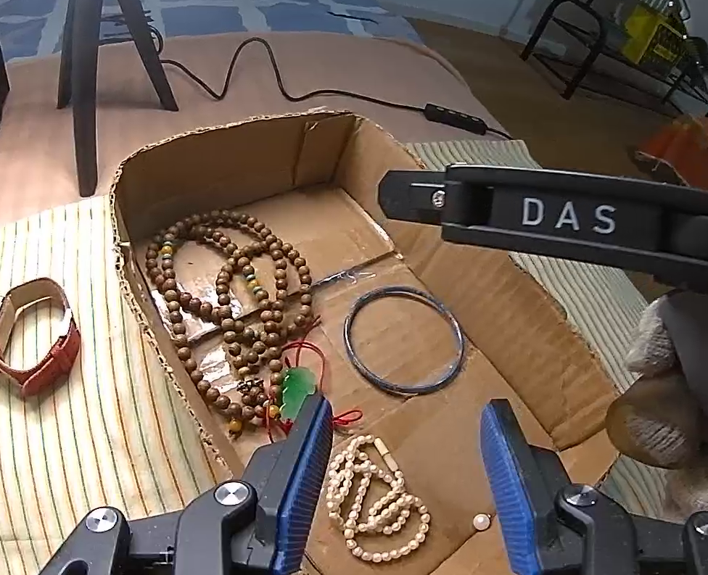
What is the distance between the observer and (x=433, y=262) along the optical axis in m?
0.267

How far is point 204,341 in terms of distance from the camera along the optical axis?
0.700 feet

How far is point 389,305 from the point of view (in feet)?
0.856

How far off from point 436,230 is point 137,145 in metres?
0.233

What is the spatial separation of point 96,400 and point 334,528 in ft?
0.415

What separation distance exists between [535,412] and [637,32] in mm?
2024

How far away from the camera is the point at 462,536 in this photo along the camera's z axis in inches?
7.30

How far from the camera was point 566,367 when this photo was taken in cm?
21.6

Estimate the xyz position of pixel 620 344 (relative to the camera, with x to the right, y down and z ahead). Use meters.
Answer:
(0.205, 0.044, 0.301)

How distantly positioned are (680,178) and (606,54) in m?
0.623

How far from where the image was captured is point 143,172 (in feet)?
0.692

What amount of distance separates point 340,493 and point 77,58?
29.6cm

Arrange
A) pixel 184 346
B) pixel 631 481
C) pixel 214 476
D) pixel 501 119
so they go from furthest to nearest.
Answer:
pixel 501 119 → pixel 631 481 → pixel 184 346 → pixel 214 476

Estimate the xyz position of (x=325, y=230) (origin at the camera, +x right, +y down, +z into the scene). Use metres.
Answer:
(-0.018, -0.036, 0.282)

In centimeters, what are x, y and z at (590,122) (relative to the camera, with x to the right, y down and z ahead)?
(87.4, -63.3, 143.1)

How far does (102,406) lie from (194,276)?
86 mm

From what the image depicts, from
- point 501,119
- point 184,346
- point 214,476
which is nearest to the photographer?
point 214,476

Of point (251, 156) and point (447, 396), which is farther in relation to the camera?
point (251, 156)

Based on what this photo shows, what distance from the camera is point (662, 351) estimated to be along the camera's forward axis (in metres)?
0.107

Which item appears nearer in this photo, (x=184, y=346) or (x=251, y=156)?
(x=184, y=346)

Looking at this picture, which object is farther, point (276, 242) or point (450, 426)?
point (276, 242)

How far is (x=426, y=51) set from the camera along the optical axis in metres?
0.537

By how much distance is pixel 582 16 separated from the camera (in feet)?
5.272
